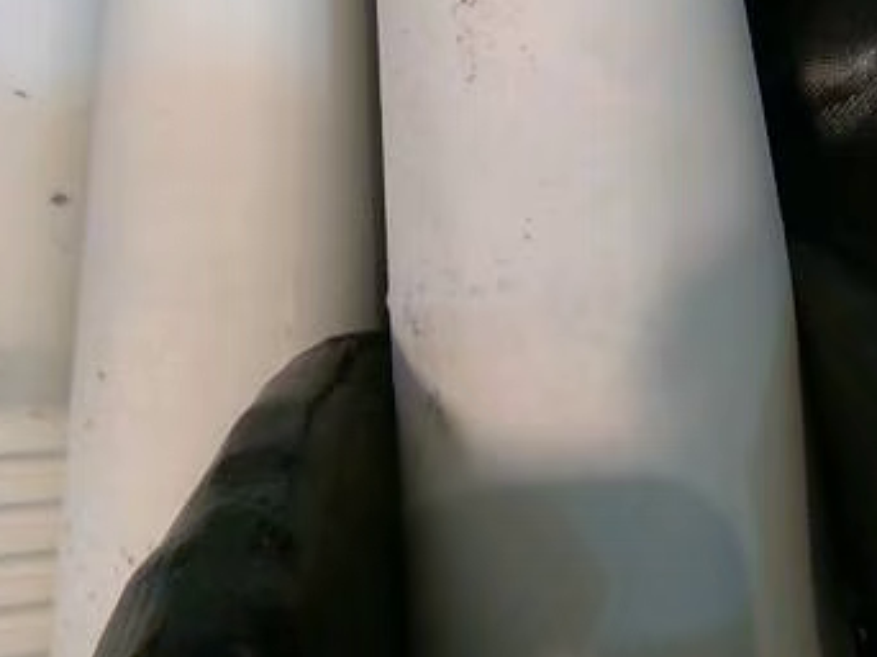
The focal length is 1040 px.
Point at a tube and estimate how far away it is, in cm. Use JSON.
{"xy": [591, 314], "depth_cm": 8.4}
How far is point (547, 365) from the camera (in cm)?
8.4
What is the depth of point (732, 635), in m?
0.08
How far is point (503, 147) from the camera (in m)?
0.09
